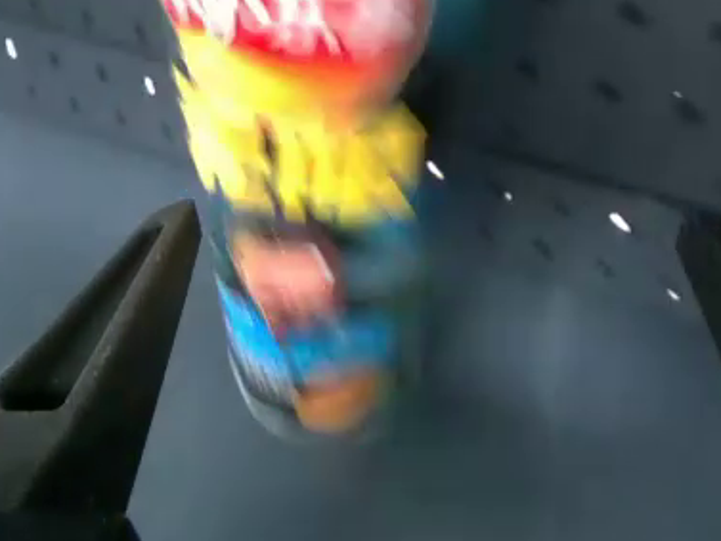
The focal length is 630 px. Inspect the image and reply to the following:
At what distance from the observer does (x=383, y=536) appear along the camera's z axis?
0.211m

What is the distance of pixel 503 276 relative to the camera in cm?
26.4

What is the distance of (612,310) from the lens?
249mm

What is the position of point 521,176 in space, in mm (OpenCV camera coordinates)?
(57, -33, 218)

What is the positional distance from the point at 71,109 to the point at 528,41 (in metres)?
0.246

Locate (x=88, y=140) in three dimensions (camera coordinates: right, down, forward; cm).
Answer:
(-14.4, -7.0, 33.9)

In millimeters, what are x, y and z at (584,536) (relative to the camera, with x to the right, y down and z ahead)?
(73, 87, 204)

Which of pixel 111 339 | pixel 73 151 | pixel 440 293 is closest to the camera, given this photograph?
pixel 111 339

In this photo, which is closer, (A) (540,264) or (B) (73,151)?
(A) (540,264)

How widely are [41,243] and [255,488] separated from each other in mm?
169

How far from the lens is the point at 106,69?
0.285 m

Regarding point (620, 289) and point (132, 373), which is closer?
point (132, 373)

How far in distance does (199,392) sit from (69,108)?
171 millimetres

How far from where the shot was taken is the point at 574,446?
22.2cm

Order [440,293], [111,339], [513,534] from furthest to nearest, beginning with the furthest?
[440,293] → [513,534] → [111,339]

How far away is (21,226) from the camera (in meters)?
0.318

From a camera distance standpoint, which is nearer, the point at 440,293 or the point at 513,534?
the point at 513,534

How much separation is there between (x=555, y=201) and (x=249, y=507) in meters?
0.152

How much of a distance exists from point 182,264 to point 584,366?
0.177 m

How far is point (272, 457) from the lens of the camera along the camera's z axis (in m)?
0.233

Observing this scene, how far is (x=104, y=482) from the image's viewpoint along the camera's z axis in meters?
0.084

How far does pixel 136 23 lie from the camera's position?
252mm
